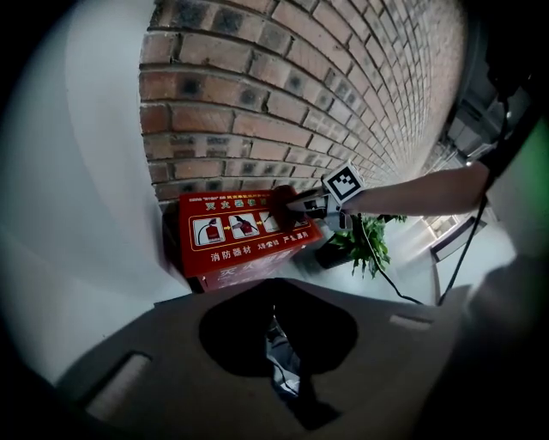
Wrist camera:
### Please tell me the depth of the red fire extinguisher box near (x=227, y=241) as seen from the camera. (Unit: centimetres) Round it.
26 cm

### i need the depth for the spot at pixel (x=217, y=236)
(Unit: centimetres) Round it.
26 cm

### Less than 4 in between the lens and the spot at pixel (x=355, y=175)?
no

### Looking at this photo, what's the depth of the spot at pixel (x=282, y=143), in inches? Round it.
13 in

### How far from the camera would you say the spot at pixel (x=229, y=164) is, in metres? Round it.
0.31 m

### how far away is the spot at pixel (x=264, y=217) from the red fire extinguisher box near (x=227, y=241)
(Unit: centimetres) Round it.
12 cm

